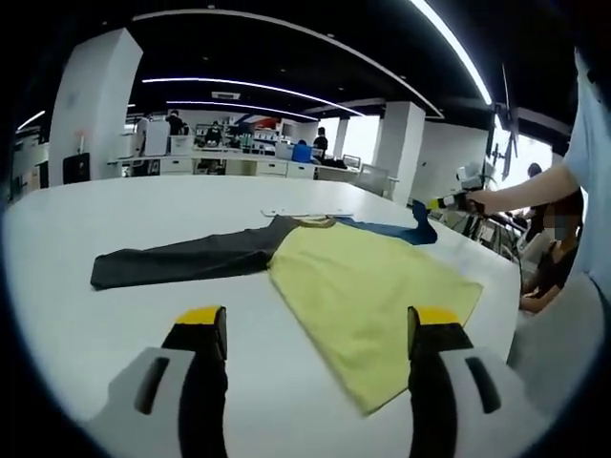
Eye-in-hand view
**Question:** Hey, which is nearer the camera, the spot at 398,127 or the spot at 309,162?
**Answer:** spot at 309,162

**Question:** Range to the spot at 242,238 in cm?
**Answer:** 36.6

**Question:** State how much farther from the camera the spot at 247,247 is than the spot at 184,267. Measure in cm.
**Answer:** 9.1

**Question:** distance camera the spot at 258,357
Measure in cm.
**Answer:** 15.4

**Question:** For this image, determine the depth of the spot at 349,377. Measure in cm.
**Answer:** 14.6

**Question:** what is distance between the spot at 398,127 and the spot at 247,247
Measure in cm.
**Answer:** 450.0

